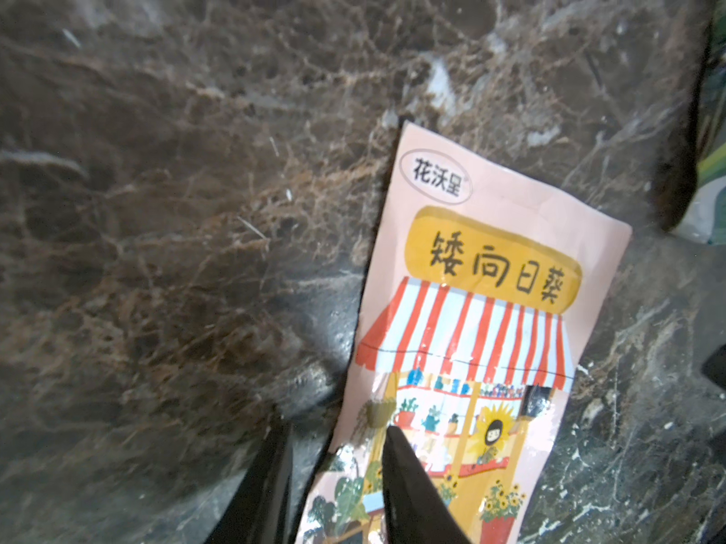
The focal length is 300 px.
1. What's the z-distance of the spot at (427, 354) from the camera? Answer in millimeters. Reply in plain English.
The spot at (427, 354) sits about 111 millimeters away.
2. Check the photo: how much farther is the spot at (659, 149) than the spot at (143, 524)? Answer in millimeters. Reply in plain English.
Looks like 63 millimeters.
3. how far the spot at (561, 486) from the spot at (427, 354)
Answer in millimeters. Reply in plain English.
Close to 123 millimeters.
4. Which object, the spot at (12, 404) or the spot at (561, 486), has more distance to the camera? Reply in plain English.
the spot at (561, 486)
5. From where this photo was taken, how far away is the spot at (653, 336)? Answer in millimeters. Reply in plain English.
Roughly 174 millimeters from the viewpoint.
